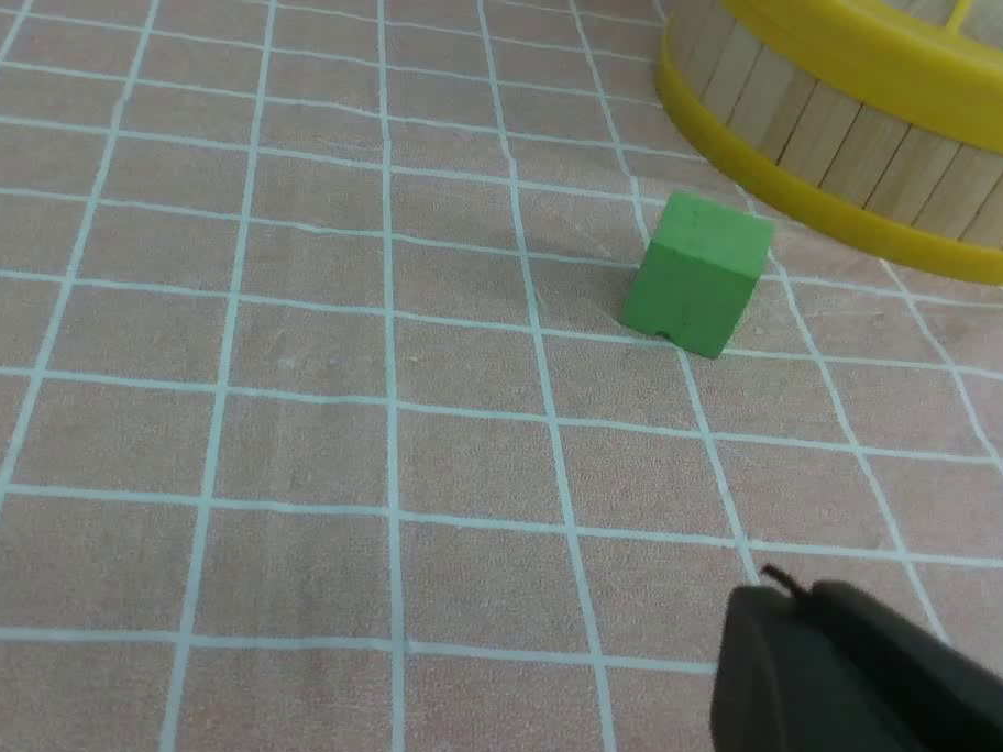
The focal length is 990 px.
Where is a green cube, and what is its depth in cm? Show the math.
Position in the image: (694, 275)
Opposite edges: (671, 342), (725, 207)
Apparent size = √((725 - 671)² + (342 - 207)²) = 145 px
Actual size ≈ 4.7 cm
Depth = focal length · actual size / apparent size = 990 · 4.7 / 145 = 32.1 cm
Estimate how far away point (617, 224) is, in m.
0.37
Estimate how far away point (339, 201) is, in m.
0.35
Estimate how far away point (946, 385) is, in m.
0.34
